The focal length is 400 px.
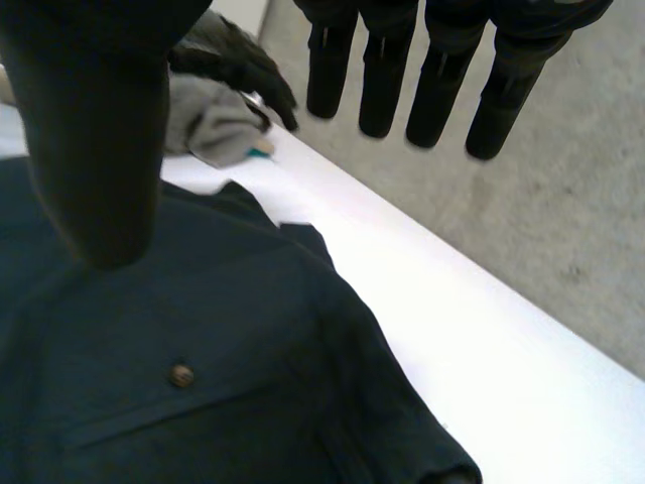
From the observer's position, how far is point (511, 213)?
61.5 centimetres

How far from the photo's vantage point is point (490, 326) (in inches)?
19.38

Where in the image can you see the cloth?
[202,333]

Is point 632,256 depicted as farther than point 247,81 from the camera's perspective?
Yes

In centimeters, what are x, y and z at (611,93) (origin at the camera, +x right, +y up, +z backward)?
(38.2, 19.0, -51.4)

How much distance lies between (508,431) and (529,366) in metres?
0.130

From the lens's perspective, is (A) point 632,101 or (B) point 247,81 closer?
(B) point 247,81

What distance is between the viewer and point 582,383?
46.3 cm

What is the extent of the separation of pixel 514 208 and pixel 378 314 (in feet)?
1.093

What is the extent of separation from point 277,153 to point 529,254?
453 mm

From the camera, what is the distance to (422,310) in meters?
0.460

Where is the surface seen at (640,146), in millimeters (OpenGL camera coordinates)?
(412, 118, -504)

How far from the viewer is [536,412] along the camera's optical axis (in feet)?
1.251

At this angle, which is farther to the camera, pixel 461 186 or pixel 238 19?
pixel 238 19

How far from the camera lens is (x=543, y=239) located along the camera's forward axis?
591mm

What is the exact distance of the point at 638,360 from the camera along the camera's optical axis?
53.8 centimetres

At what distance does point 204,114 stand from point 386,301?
0.338 metres

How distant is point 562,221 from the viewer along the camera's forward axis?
22.50 inches
